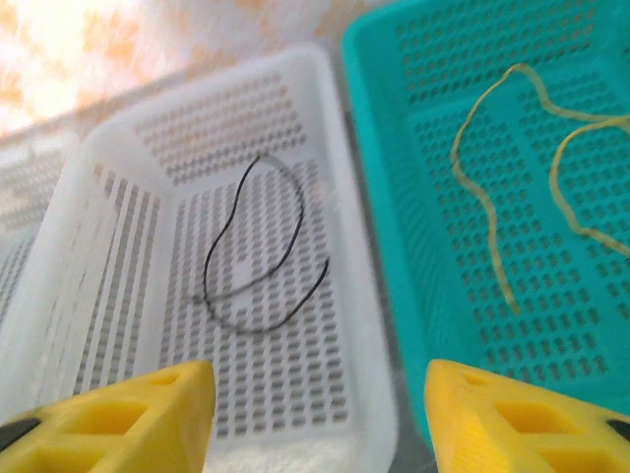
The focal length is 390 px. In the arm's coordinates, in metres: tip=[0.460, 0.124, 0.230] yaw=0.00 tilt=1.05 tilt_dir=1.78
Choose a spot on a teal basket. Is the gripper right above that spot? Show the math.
Teal basket: pixel (420, 59)
Going straight down, the gripper lands at: (396, 422)
Offset right in the image ≈ 0.049 m
Offset up in the image ≈ 0.306 m
Image right, in the arm's axes = (cos(yaw), sin(yaw)) = (cos(0.00), sin(0.00)) = (1.000, 0.000)
Image up, in the arm's axes = (-sin(yaw), cos(yaw)) = (0.000, 1.000)
Move = offset right × image right + offset up × image up = 0.049 × (1.000, 0.000) + 0.306 × (0.000, 1.000) = (0.049, 0.306) m
Target = tip + move = (0.460, 0.124) + (0.049, 0.306) = (0.509, 0.430) m
Length of the move = √(0.049² + 0.306²) = 0.310 m
Lined up (within 0.02 m)? 0.310 ≥ 0.02, so no
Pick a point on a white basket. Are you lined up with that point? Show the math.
White basket: pixel (103, 312)
Going straight down, the gripper lands at: (396, 422)
Offset right in the image ≈ -0.252 m
Offset up in the image ≈ 0.100 m
Image right, in the arm's axes = (cos(yaw), sin(yaw)) = (cos(0.00), sin(0.00)) = (1.000, 0.000)
Image up, in the arm's axes = (-sin(yaw), cos(yaw)) = (0.000, 1.000)
Move = offset right × image right + offset up × image up = -0.252 × (1.000, 0.000) + 0.100 × (0.000, 1.000) = (-0.252, 0.100) m
Target = tip + move = (0.460, 0.124) + (-0.252, 0.100) = (0.208, 0.224) m
Length of the move = √((-0.252)² + 0.100²) = 0.271 m
Lined up (within 0.02 m)? 0.271 ≥ 0.02, so no
